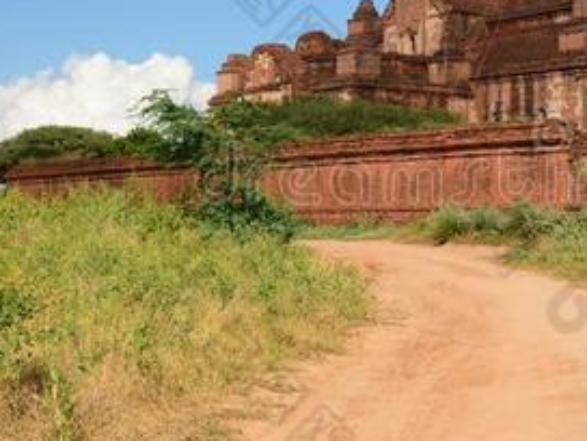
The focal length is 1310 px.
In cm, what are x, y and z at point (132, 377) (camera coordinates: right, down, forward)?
(-98, 96, 832)

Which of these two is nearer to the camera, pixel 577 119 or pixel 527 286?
pixel 527 286

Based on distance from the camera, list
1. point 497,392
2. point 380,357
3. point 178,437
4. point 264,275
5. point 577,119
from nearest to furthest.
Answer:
point 178,437 < point 497,392 < point 380,357 < point 264,275 < point 577,119

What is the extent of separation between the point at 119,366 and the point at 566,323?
5.57m

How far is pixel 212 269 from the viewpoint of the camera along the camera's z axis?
493 inches

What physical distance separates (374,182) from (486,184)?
10.3 feet

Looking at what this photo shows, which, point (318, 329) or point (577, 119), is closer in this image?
point (318, 329)

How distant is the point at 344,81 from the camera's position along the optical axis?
3930cm

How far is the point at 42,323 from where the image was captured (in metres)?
8.86

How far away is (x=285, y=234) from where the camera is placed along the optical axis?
56.8 ft

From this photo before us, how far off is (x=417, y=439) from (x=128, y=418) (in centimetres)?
167

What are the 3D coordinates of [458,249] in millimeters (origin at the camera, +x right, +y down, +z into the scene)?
(2696, 482, 21375)

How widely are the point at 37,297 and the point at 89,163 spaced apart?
24291 millimetres

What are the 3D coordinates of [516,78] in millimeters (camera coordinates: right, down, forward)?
(6595, -4183, 38335)

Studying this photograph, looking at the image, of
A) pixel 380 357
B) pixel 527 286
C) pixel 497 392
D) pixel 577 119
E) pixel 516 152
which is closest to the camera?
pixel 497 392

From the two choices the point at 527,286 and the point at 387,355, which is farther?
the point at 527,286

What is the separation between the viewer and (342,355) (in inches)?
430

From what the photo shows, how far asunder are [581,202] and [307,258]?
8.96 m

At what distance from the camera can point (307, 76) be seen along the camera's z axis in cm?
4163

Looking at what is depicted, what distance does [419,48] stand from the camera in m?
42.8

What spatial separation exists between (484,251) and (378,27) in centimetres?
2571

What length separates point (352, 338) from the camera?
11.8m

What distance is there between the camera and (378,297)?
48.5ft
